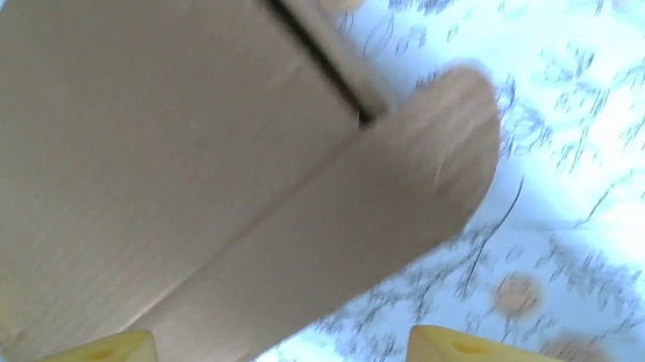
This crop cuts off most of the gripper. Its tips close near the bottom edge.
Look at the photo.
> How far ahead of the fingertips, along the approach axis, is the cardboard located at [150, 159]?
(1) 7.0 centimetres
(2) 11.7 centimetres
(2) 11.7 centimetres
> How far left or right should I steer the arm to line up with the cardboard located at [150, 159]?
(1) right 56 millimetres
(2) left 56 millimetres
(2) left 56 millimetres
